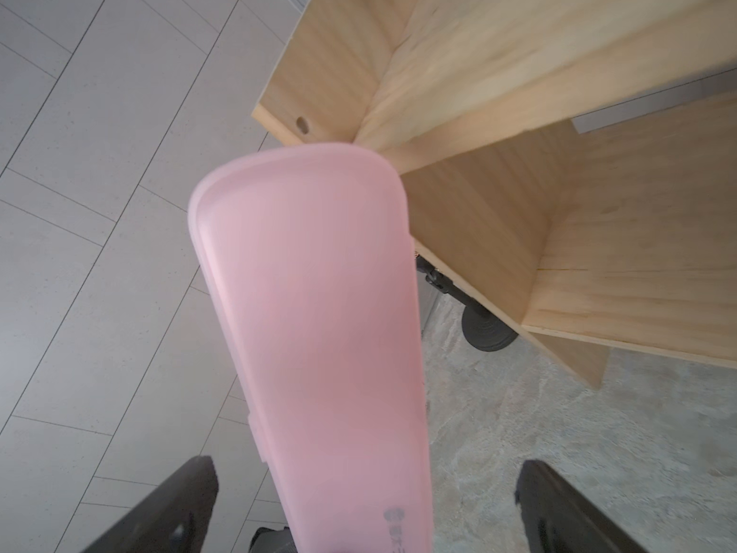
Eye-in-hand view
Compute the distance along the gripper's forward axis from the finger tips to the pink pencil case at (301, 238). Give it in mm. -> 48 millimeters forward.
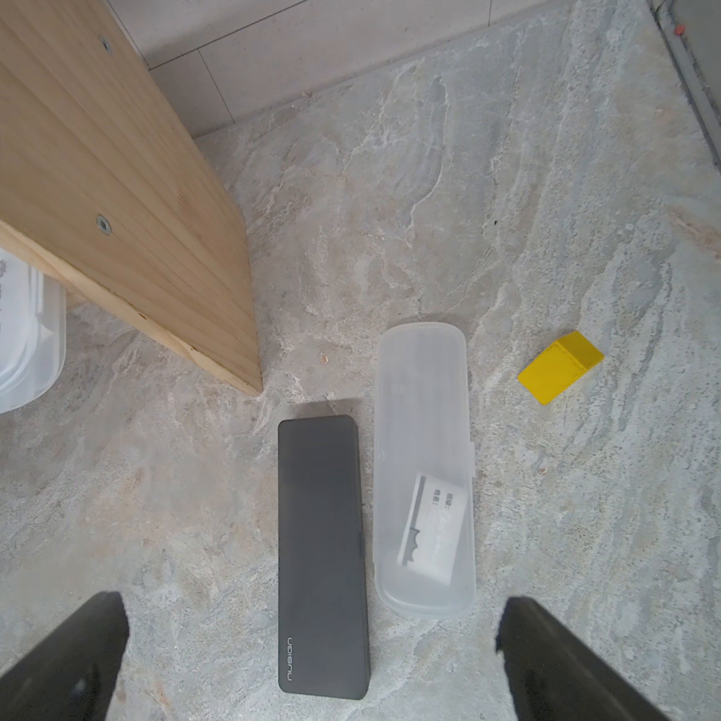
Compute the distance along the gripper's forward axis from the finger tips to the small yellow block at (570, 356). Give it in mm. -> 217 millimeters forward.
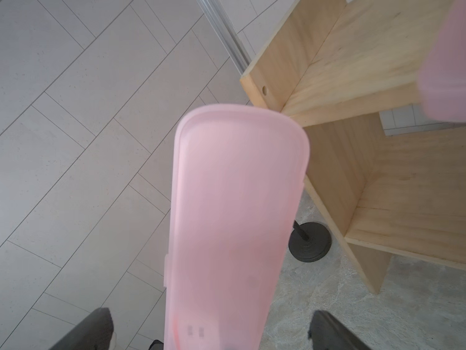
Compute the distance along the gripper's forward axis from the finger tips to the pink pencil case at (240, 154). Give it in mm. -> 55 millimeters forward.
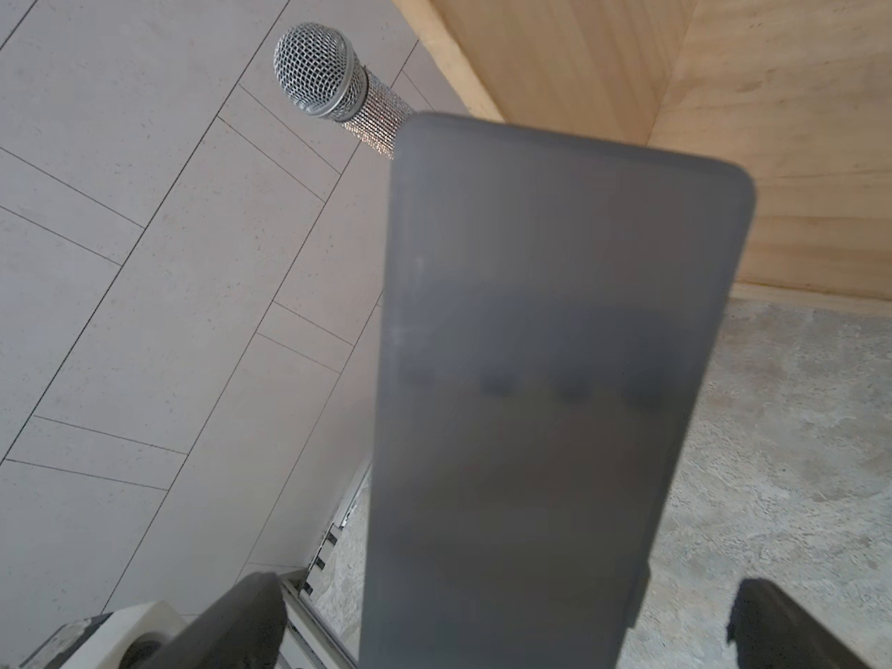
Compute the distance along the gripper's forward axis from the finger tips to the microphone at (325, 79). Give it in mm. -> 255 millimeters forward.
